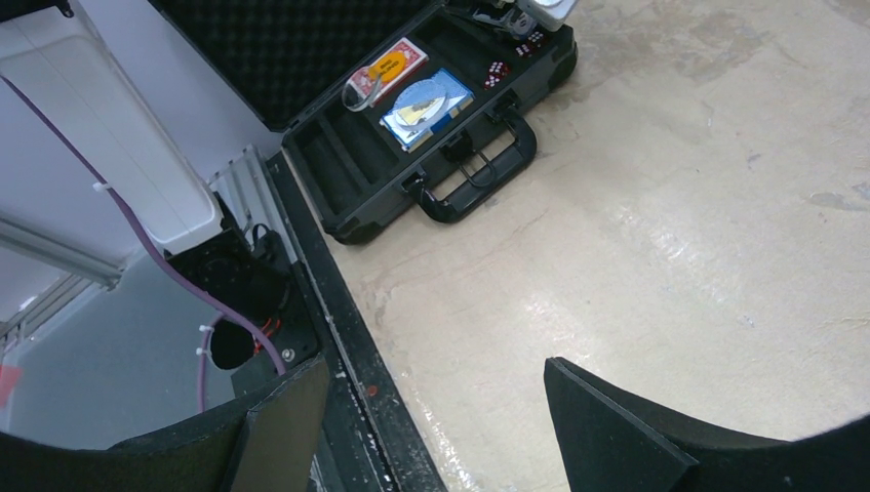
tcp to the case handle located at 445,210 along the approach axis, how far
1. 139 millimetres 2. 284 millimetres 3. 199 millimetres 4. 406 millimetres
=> 2. 284 millimetres
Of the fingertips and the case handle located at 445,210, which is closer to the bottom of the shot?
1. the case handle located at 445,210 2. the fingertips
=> 2. the fingertips
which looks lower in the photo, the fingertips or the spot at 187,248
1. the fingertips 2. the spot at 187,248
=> 1. the fingertips
